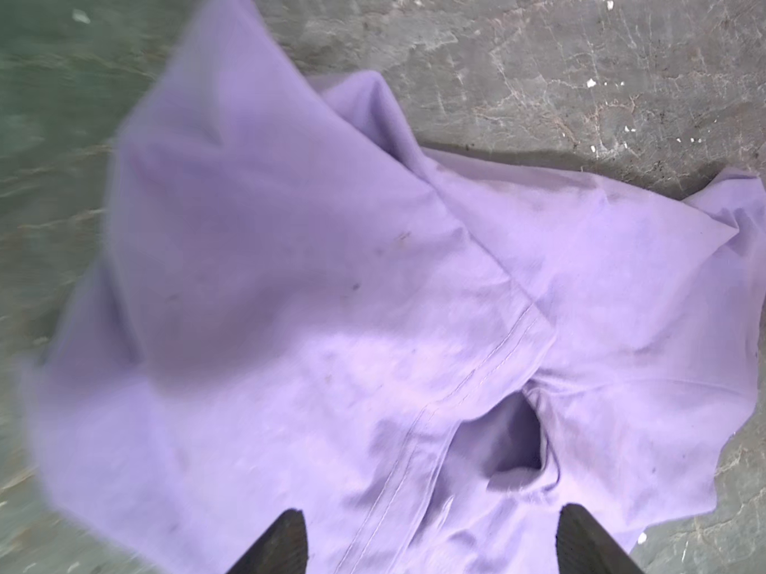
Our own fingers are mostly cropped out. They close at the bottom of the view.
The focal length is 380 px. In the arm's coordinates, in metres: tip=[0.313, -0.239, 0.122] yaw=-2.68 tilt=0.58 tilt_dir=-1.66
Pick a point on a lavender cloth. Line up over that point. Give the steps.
Lavender cloth: pixel (387, 337)
Going straight down, the gripper lands at: (370, 443)
Gap right in the picture ≈ 0.004 m
Gap up in the picture ≈ 0.046 m
Picture right, in the arm's axes = (cos(yaw), sin(yaw)) = (cos(-2.68), sin(-2.68)) = (-0.895, -0.445)
Picture up, in the arm's axes = (-sin(yaw), cos(yaw)) = (0.445, -0.895)
Move = gap right × picture right + gap up × picture up = 0.004 × (-0.895, -0.445) + 0.046 × (0.445, -0.895) = (0.017, -0.043) m
Target = tip + move = (0.313, -0.239) + (0.017, -0.043) = (0.330, -0.282) m
Length of the move = √(0.017² + (-0.043)²) = 0.046 m
Lined up before moving (within 0.02 m)? 0.046 ≥ 0.02, so no
